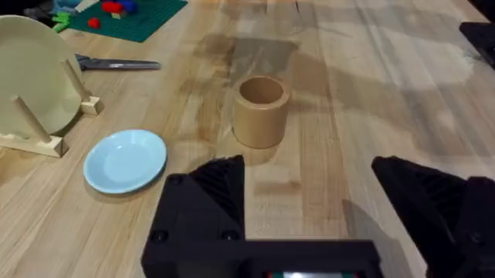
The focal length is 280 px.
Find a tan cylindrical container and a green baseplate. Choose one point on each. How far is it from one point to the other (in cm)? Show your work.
Tan cylindrical container: at (261, 95), depth ≈ 30.6 cm
Green baseplate: at (133, 28), depth ≈ 47.0 cm
Gap across the image ≈ 24.8 cm
Depth gap = 47.0 - 30.6 = 16.4 cm
Distance = √(gap across the image² + depth gap²) = √(24.8² + 16.4²) = 29.7 cm
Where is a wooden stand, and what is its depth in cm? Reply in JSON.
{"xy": [47, 145], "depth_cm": 28.2}
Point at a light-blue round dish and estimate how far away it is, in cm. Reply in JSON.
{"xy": [124, 162], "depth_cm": 28.4}
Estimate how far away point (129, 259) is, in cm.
22.5
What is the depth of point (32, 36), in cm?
27.2
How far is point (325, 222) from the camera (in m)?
0.25
